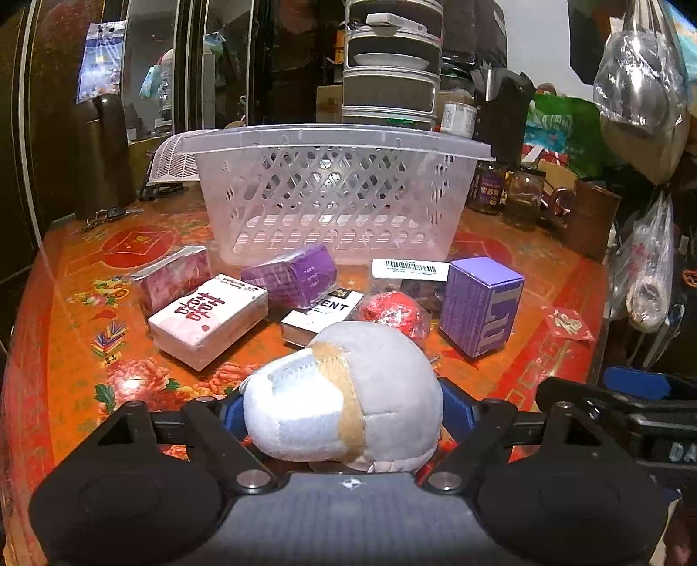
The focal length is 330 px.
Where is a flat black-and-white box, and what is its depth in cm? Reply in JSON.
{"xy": [323, 311], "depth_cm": 21.8}
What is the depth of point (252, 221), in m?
0.280
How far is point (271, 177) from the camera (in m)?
0.251
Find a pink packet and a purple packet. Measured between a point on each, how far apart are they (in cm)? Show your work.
Pink packet: at (174, 274), depth ≈ 20.6 cm
Purple packet: at (292, 279), depth ≈ 20.6 cm
Difference in the image plane ≈ 8.7 cm
Depth difference = 20.6 - 20.6 = 0.0 cm
Total distance = √(difference in the image plane² + depth difference²) = √(8.7² + 0.0²) = 8.7 cm
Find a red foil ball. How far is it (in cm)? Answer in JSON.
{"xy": [392, 314], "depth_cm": 19.4}
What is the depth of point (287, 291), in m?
0.213
